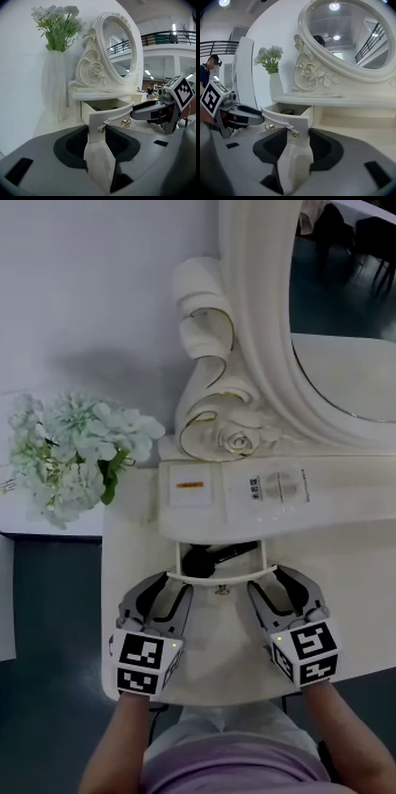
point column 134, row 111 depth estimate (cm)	14.9
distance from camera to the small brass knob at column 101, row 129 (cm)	10.1
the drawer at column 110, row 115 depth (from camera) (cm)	10.4
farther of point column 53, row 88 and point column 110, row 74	point column 110, row 74
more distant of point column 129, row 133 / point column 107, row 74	point column 107, row 74
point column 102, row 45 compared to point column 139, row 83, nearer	point column 102, row 45
